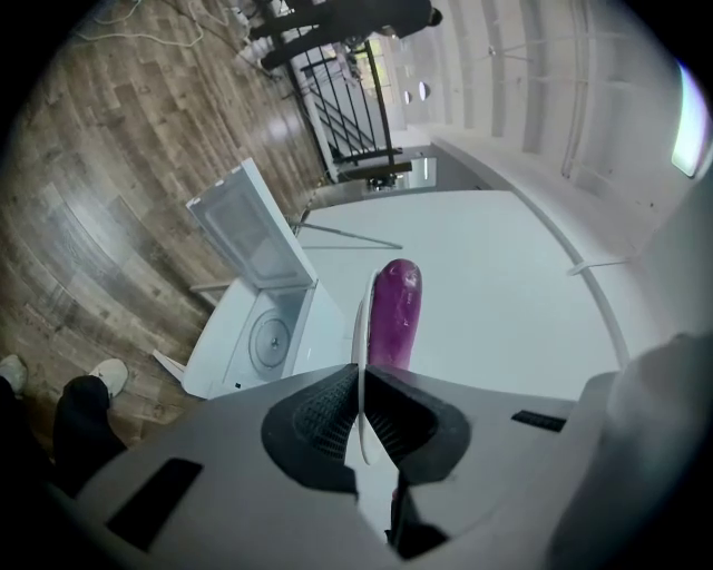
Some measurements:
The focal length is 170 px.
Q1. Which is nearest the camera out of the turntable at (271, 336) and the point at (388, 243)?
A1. turntable at (271, 336)

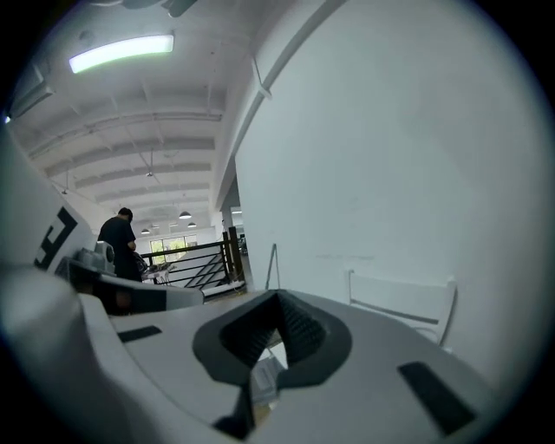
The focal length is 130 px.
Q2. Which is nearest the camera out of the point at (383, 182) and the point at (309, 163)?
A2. point at (383, 182)

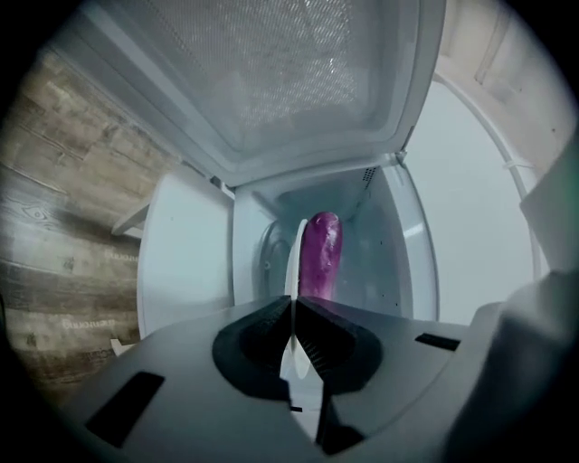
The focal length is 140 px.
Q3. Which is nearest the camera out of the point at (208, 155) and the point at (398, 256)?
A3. point at (208, 155)

